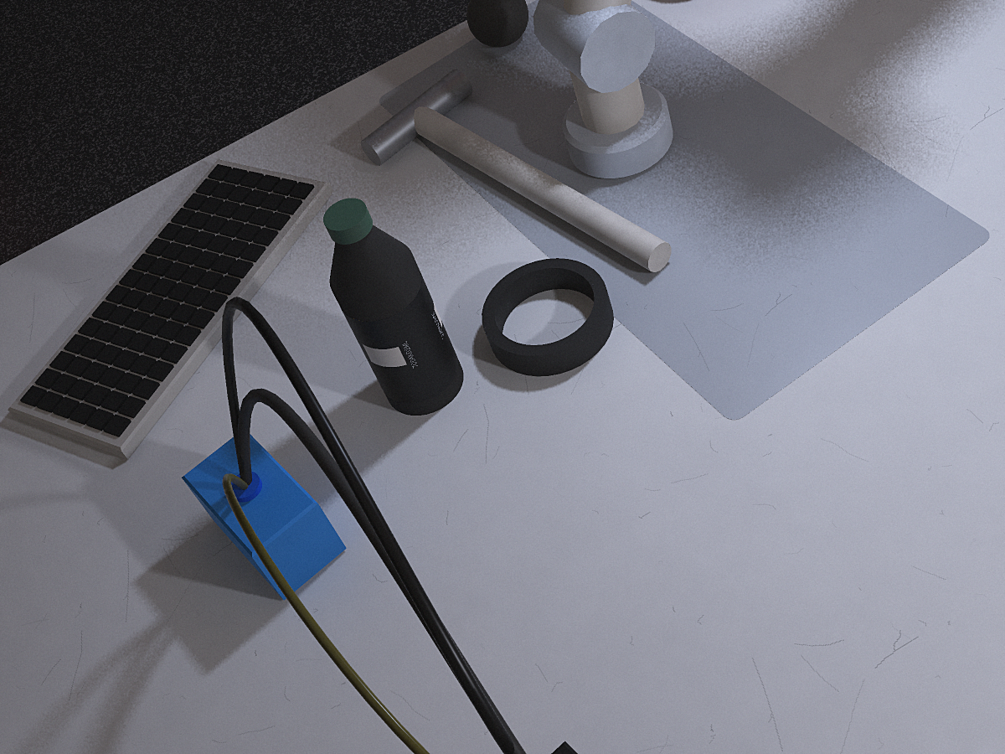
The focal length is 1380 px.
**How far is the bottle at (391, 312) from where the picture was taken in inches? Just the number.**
36.8

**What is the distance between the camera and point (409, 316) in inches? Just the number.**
37.2

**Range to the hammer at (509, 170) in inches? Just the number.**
44.4

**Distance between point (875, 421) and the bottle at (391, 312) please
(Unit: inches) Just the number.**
13.1

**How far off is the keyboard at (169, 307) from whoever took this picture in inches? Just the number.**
44.9

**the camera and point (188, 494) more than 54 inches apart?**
No

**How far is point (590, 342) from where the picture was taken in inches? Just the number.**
39.4

